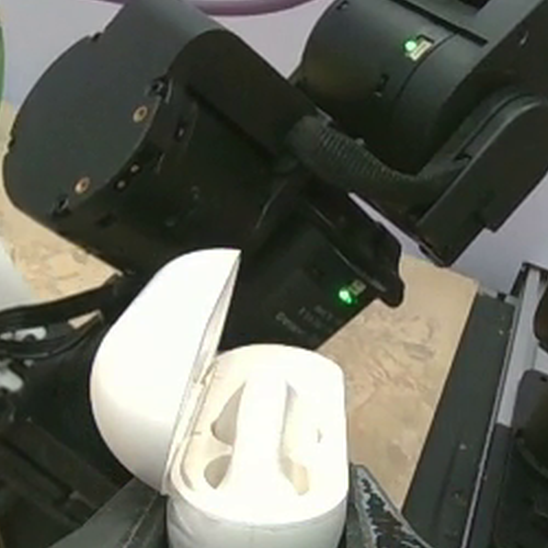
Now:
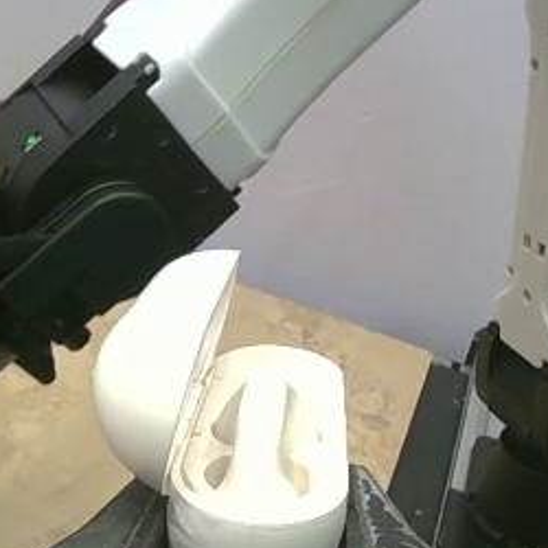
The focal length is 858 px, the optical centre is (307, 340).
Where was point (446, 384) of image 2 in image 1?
[491, 315]
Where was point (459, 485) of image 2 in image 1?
[505, 420]
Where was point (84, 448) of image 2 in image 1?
hidden
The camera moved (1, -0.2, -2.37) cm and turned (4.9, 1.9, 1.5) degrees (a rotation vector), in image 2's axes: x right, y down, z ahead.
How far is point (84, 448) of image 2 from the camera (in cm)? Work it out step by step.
In image 1: hidden, so can't triangulate
Depth ~ 52.6 cm
